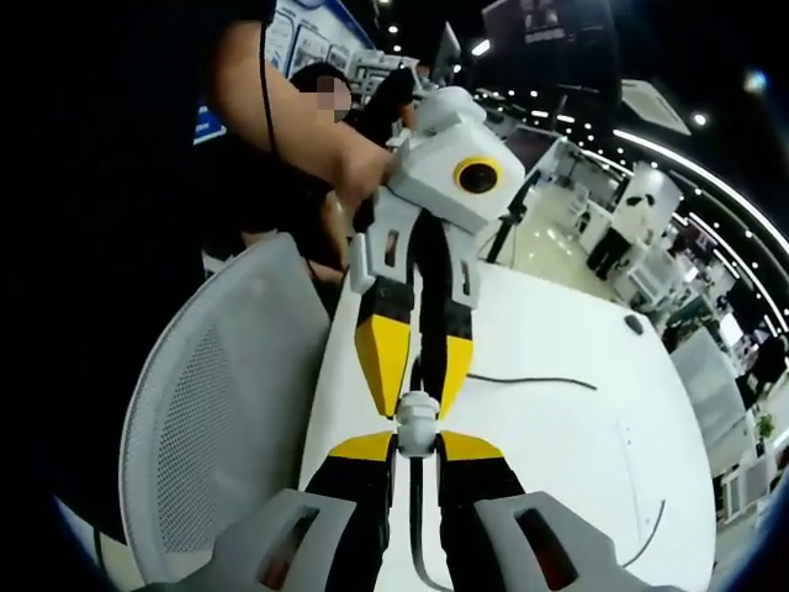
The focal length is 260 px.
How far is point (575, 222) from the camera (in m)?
3.690
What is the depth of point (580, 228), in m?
3.623
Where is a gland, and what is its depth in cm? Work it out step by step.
Position in the image: (418, 423)
Edge pixels: (398, 424), (437, 424)
Size in pixels = 437 - 398 = 39 px
Actual size ≈ 1.8 cm
Distance = focal length × actual size / size in pixels = 260 × 1.8 / 39 = 12.0 cm
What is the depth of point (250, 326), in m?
0.260
